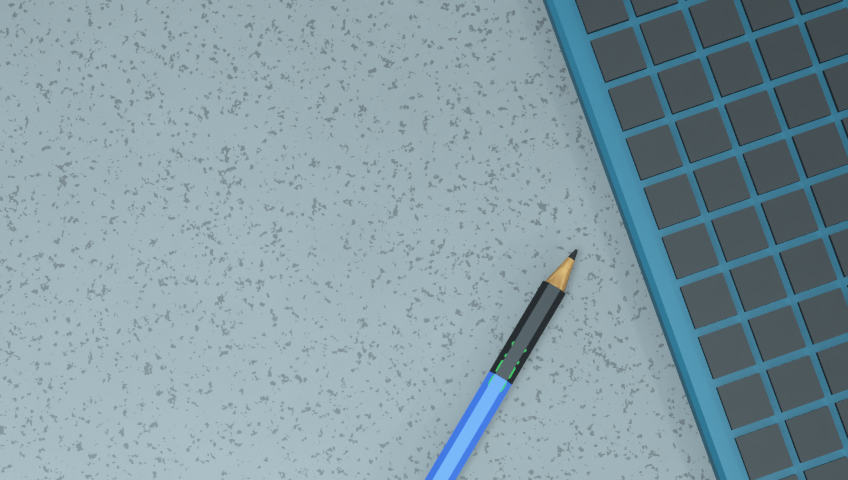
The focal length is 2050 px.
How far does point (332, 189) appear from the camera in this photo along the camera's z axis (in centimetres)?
75.4

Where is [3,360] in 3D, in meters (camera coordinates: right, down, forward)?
(-0.153, 0.044, 0.747)

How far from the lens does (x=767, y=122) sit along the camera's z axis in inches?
29.10

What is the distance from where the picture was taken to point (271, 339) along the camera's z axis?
747mm

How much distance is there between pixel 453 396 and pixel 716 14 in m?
0.169

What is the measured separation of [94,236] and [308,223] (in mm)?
79

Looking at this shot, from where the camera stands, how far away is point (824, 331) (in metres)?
0.730

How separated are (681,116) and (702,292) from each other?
0.065 m

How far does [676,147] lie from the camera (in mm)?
738

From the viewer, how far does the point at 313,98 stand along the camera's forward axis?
0.758 meters

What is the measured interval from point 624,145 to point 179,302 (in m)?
0.172

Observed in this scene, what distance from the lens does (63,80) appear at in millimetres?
759

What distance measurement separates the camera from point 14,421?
0.744 metres

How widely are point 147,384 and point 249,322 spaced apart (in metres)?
0.043

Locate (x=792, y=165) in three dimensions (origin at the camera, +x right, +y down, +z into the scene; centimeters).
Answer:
(13.3, -2.7, 73.7)

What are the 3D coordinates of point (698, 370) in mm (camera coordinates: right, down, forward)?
(98, 47, 732)

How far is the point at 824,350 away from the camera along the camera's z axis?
2.394 ft

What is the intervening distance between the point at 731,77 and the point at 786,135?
0.095 feet
